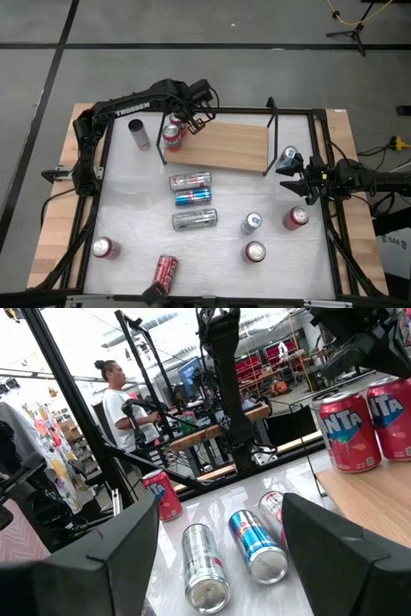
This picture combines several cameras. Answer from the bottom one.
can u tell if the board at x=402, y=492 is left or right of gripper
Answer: Right
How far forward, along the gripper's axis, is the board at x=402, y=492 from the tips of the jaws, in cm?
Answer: 21.5cm
